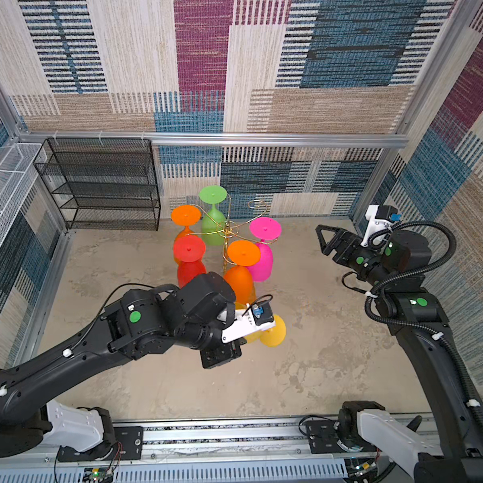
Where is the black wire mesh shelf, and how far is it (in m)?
(99, 184), 1.127 m
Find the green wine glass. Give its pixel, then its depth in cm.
(213, 233), 77.3 cm
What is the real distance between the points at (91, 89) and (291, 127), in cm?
61.3
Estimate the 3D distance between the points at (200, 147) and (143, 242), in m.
0.423
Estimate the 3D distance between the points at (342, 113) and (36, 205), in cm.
106.4
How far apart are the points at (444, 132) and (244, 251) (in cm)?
65.2
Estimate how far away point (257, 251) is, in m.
0.704
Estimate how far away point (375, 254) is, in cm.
61.0
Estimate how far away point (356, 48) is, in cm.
79.7
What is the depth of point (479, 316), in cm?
72.9
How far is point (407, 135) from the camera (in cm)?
96.2
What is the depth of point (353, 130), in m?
0.988
